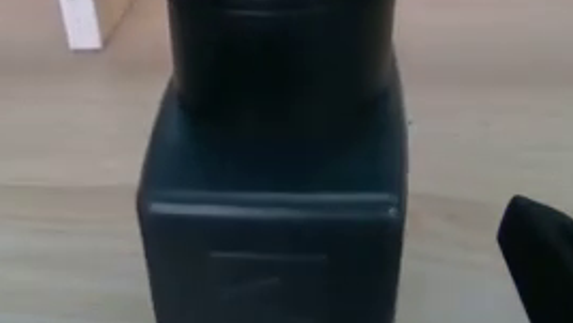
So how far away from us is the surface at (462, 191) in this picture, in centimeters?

approximately 24.3 centimeters

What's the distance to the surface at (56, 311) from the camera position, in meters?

approximately 0.200 meters

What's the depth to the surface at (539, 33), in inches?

approximately 13.2 inches

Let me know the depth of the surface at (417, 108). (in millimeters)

approximately 287 millimeters

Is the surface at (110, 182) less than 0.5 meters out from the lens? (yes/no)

yes

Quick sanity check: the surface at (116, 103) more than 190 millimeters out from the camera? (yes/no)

yes

